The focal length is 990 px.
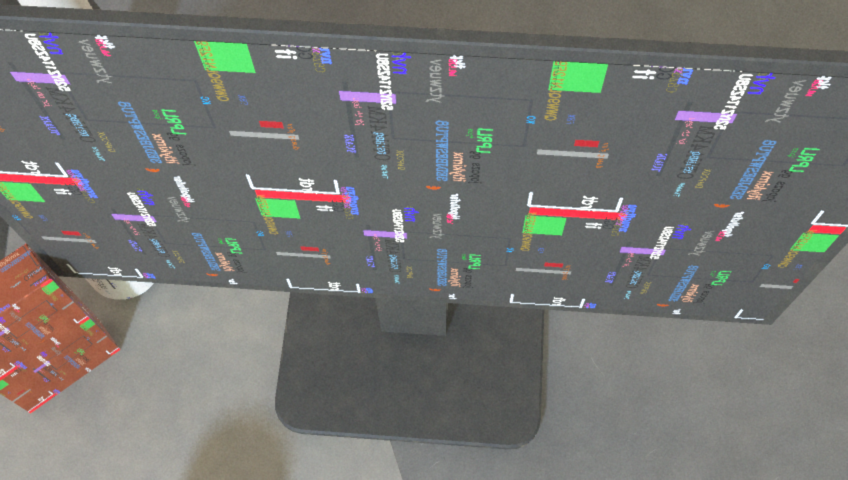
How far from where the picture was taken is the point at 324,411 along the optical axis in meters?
0.81

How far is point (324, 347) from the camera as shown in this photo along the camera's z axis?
2.741 ft

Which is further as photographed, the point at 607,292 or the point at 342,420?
the point at 342,420

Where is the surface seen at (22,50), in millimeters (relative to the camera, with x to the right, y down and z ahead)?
(-189, -89, 466)

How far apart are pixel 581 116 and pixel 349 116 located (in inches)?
4.54

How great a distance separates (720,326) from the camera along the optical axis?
2.782 feet

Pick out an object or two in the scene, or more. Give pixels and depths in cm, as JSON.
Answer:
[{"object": "monitor", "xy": [422, 191], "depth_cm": 56.9}]

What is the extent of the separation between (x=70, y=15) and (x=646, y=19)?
66.5cm

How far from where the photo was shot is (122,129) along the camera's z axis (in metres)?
0.53

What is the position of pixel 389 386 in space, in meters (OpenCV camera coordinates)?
(-0.029, 0.122, 0.821)

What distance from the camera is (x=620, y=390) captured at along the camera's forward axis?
2.712ft

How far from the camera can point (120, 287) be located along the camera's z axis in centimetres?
83.7

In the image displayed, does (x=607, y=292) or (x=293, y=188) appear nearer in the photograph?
(x=293, y=188)

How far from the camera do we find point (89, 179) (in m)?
0.59

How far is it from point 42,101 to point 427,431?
423mm

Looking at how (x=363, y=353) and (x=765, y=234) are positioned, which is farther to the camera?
(x=363, y=353)

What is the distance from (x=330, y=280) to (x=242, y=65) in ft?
0.89

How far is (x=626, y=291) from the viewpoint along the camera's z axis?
0.69m
